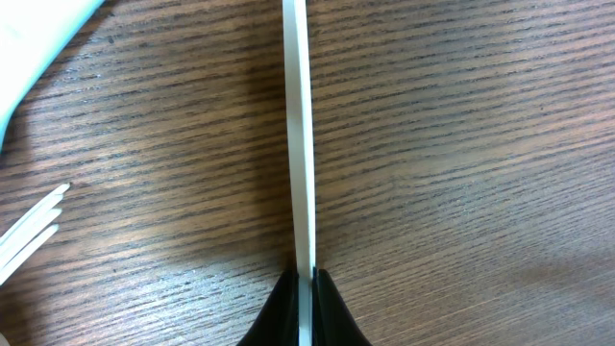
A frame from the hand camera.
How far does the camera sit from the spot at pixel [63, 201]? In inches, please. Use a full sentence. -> The camera sees the spot at pixel [63, 201] at a depth of 3.1 inches.
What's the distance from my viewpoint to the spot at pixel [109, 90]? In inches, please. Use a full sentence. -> The spot at pixel [109, 90] lies at roughly 2.8 inches from the camera.
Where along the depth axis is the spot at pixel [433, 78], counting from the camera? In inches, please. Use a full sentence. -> The picture puts the spot at pixel [433, 78] at a depth of 3.4 inches.
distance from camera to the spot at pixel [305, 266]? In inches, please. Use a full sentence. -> From where the picture was taken, the spot at pixel [305, 266] is about 3.9 inches away.
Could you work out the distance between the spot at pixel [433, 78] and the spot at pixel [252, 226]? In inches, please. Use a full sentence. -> The spot at pixel [433, 78] and the spot at pixel [252, 226] are 2.6 inches apart.
